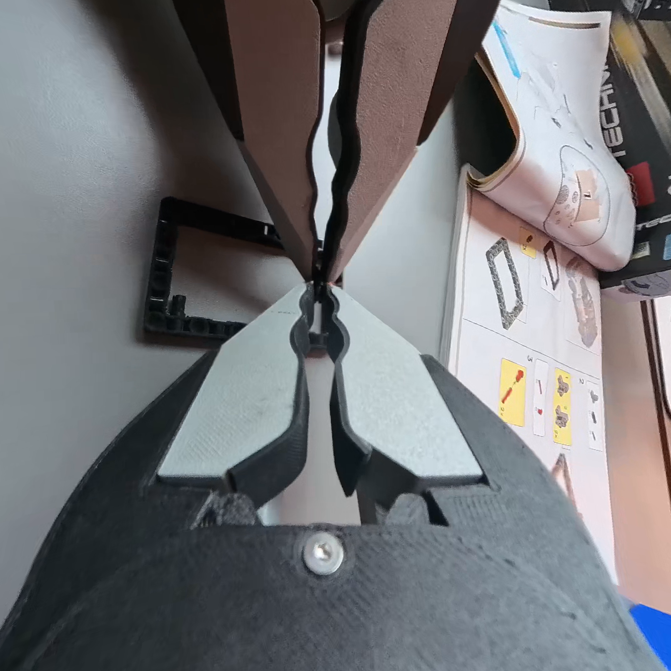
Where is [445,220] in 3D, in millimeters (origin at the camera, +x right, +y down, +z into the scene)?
(75, -81, 232)

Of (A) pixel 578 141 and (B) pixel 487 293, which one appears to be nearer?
(B) pixel 487 293

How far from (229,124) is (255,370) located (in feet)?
0.25

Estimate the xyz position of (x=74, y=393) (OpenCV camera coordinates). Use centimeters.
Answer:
(-9.3, 2.0, 11.6)

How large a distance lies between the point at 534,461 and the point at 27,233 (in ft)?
0.55

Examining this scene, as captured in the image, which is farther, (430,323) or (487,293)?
(487,293)

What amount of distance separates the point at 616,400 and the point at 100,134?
434 millimetres

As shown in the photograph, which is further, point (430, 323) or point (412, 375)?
point (430, 323)

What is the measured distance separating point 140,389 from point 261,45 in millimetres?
121

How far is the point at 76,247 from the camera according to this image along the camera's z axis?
0.392ft

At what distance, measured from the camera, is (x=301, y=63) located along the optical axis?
0.302 ft

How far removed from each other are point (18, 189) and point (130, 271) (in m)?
0.04

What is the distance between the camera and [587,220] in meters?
0.26

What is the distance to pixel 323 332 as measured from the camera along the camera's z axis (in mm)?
168

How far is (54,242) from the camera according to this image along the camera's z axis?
0.12 m

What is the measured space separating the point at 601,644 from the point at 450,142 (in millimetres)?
273

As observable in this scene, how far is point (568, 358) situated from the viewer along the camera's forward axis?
286mm

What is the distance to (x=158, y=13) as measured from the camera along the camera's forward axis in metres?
0.14

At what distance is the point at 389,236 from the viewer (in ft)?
0.67

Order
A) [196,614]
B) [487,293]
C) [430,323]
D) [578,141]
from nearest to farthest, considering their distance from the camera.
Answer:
1. [196,614]
2. [430,323]
3. [487,293]
4. [578,141]

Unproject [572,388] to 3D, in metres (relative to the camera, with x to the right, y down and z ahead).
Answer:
(0.191, 0.041, 0.284)

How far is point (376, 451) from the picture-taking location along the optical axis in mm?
70

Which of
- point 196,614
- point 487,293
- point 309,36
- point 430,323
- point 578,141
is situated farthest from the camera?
point 578,141
